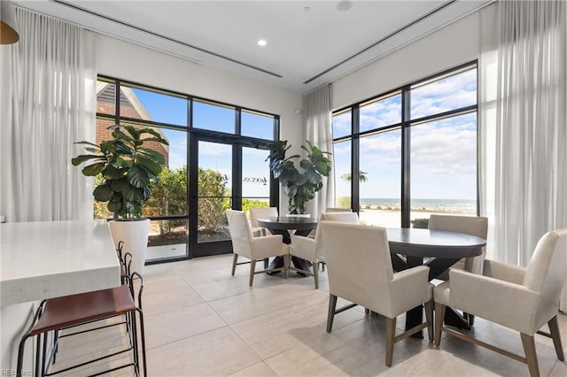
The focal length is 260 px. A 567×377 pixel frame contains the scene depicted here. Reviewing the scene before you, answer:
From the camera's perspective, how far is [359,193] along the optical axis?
5.34 metres

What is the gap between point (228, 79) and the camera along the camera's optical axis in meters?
5.27

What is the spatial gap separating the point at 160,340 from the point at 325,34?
4329 millimetres

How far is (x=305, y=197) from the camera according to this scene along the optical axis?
18.0 feet

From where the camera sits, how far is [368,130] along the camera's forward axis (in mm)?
5098

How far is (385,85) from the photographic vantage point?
457 centimetres

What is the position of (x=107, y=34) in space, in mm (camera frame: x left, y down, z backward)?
(2682, -2358, -4000)

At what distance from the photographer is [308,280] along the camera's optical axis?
364cm

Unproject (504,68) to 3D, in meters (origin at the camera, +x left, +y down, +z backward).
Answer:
(-2.65, -1.44, -3.15)

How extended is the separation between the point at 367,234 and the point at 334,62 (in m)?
3.97

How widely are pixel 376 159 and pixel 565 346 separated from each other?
11.5 feet

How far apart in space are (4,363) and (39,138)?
3665mm

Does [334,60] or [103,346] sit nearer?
[103,346]

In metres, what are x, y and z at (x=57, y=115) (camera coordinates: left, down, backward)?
(3.13, -1.01, -3.63)

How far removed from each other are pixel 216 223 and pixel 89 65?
3271mm

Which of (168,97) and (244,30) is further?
(168,97)

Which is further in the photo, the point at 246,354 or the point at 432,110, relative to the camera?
the point at 432,110

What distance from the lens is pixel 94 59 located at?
3924 millimetres

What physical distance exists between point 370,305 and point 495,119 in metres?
2.93

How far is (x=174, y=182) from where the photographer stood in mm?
4781

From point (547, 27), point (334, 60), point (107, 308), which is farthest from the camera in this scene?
point (334, 60)

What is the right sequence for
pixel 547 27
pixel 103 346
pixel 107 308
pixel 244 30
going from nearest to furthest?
pixel 107 308 → pixel 103 346 → pixel 547 27 → pixel 244 30

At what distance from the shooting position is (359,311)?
8.83 ft
